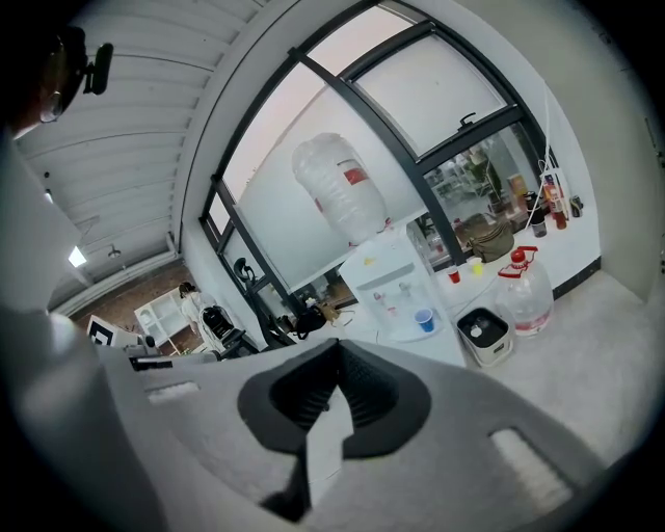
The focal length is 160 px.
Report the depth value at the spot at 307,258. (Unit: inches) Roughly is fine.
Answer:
Close to 60 inches.
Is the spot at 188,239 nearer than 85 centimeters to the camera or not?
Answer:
no
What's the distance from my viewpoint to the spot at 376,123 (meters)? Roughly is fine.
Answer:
The depth is 0.78 meters.
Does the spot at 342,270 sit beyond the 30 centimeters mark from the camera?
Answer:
yes
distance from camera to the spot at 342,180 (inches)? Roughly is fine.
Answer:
The depth is 21 inches.
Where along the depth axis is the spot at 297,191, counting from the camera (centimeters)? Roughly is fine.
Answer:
The camera is 128 centimeters from the spot at 297,191.
